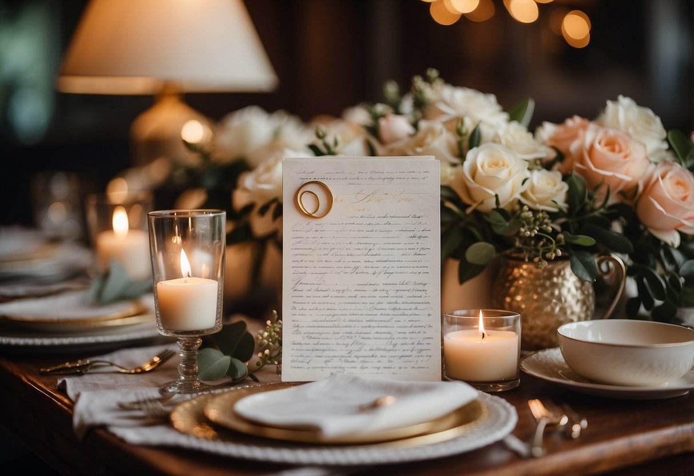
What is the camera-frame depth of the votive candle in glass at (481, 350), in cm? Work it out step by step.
Edge pixels: (483, 309), (483, 391)
Actual span across the view: about 9.6 cm
Span in the image = 391 - 309 = 82 px
Focal length: about 710 px
Depth = focal length * actual span / span in the image = 710 * 9.6 / 82 = 83.1 cm
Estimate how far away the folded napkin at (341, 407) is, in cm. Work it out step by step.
Edge pixels: (238, 415), (478, 392)
Actual span across the view: about 23.2 cm
Span in the image = sqrt((478 - 238)^2 + (415 - 392)^2) = 241 px
Depth = focal length * actual span / span in the image = 710 * 23.2 / 241 = 68.3 cm
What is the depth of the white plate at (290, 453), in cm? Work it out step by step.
Edge pixels: (132, 444), (514, 408)
Actual span across the view: about 33.8 cm
Span in the image = sqrt((514 - 132)^2 + (444 - 408)^2) = 384 px
Depth = focal length * actual span / span in the image = 710 * 33.8 / 384 = 62.5 cm
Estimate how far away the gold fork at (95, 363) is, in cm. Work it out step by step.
Edge pixels: (39, 373), (173, 356)
Actual span across the view: about 18.3 cm
Span in the image = sqrt((173 - 39)^2 + (373 - 356)^2) = 135 px
Depth = focal length * actual span / span in the image = 710 * 18.3 / 135 = 96.2 cm
